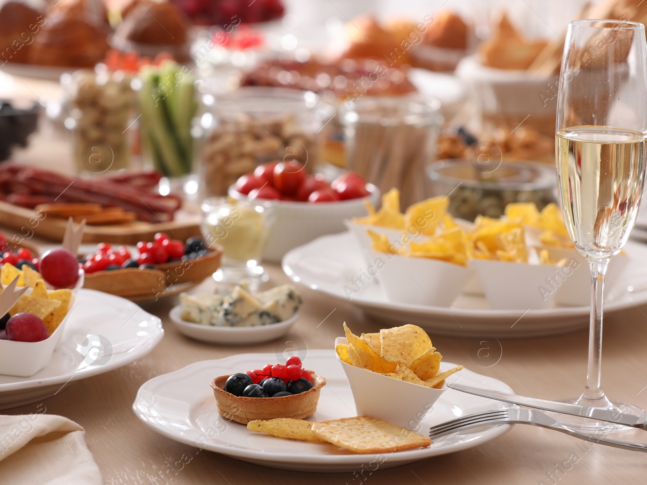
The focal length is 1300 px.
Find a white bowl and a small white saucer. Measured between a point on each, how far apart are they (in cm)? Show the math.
White bowl: at (309, 221), depth ≈ 100.7 cm
Small white saucer: at (231, 330), depth ≈ 81.6 cm
Difference across the image ≈ 8.2 cm
Depth difference = 100.7 − 81.6 = 19.1 cm
Total distance = √(difference across the image² + depth difference²) = √(8.2² + 19.1²) = 20.8 cm
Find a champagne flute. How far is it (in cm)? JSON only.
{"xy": [602, 163], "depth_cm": 68.5}
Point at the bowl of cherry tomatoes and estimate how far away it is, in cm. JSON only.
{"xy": [304, 202], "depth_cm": 102.4}
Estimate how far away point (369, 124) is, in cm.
110.1
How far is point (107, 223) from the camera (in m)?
1.012
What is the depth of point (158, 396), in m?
0.705
